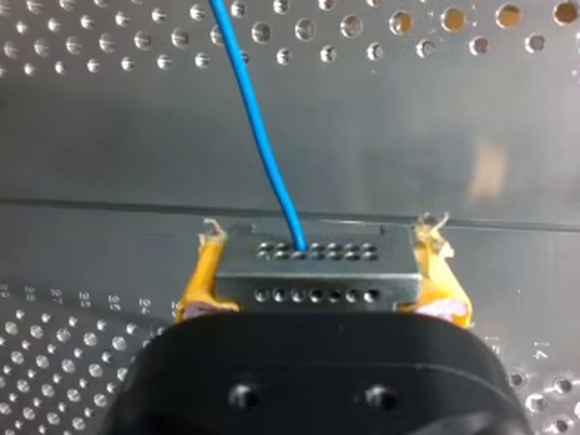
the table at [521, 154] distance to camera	22 centimeters
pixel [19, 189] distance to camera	32 centimeters
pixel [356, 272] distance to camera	11 centimeters
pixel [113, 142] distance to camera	29 centimeters
